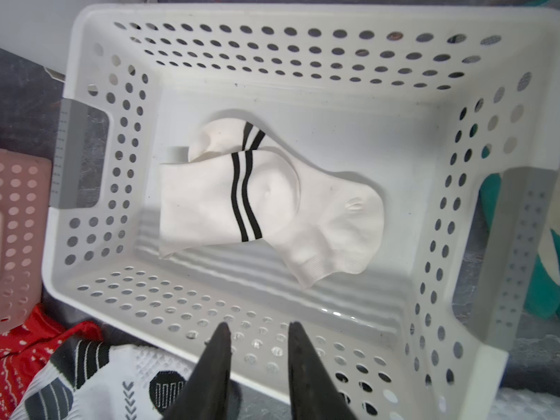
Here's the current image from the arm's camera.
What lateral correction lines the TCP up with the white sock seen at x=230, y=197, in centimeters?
Left by 2.5 cm
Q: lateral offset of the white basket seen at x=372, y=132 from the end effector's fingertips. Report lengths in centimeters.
Right by 9.2 cm
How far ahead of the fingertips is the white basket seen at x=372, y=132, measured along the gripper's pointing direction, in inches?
5.2 in
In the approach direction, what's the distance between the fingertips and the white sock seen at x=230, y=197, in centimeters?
13.1 cm
